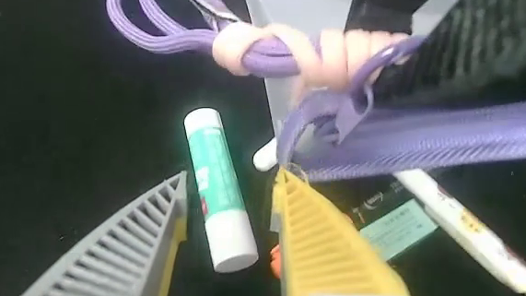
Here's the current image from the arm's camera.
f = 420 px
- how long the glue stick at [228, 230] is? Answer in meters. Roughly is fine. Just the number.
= 0.08
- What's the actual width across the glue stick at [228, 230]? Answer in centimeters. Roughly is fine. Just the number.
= 2
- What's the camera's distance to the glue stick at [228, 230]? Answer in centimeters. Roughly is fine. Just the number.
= 19
